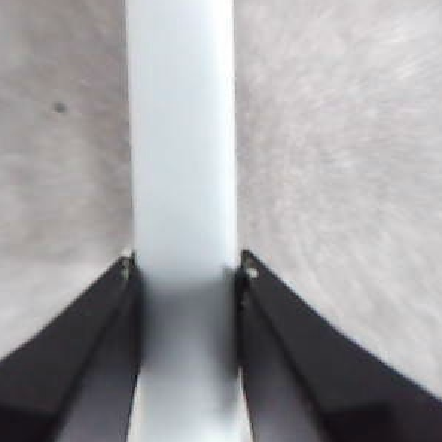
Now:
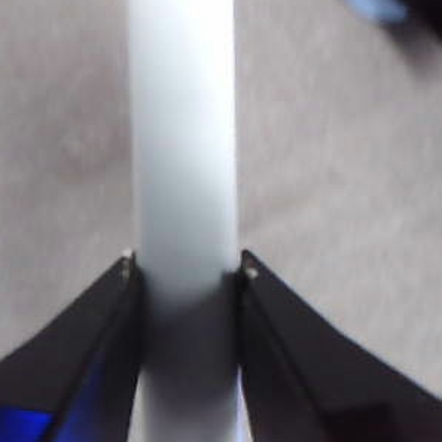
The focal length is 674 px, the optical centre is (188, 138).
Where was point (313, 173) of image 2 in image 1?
[349, 301]
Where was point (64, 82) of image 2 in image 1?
out of view
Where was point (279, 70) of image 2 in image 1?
[314, 96]
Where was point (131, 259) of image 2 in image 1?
on the gripper
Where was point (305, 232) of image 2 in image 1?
hidden
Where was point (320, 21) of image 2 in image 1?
[400, 4]
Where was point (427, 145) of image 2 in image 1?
out of view
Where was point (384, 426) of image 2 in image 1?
on the gripper
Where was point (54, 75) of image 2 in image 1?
out of view
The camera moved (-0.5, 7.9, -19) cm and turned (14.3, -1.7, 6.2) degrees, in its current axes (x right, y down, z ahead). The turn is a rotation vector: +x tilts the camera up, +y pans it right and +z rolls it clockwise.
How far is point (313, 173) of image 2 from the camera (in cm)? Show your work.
Same point in image 1: (349, 301)
Lens distortion: small
Corrected for the turn = (349, 301) rotated by (-14.3, 1.7, -6.2) degrees = (415, 474)
Parallax in y = 474 - 173 = 301 px
Pixels from centre = 474 - 138 = 336 px
Depth = (focal length * move down - pixels from centre * move ahead) / parallax = (674 * 7.9 - 336 * (-19)) / 301 = (5324.6 - (-6384)) / 301 = 11708.6 / 301 = 38.9 cm
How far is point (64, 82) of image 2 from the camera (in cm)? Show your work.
Same point in image 1: out of view, so can't triangulate
Depth ~ 40.4 cm
